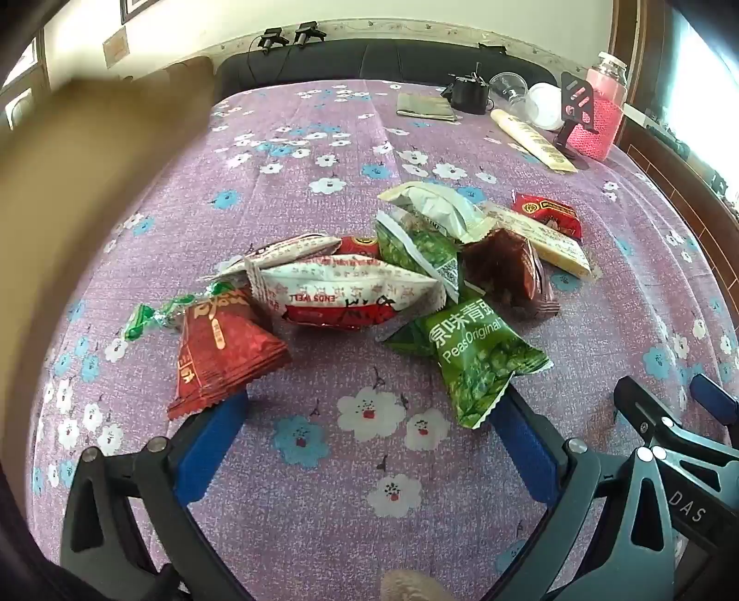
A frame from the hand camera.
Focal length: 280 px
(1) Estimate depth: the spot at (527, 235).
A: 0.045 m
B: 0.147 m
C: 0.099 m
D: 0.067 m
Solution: B
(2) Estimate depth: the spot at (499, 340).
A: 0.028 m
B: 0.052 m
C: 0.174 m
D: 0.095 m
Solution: D
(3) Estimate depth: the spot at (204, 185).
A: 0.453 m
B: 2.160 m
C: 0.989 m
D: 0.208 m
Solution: D
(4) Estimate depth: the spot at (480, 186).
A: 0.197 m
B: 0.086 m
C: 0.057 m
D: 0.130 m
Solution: A
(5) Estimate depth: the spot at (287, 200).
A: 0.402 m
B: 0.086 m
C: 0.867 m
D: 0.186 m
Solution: D
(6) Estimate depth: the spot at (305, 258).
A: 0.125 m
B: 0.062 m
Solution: A
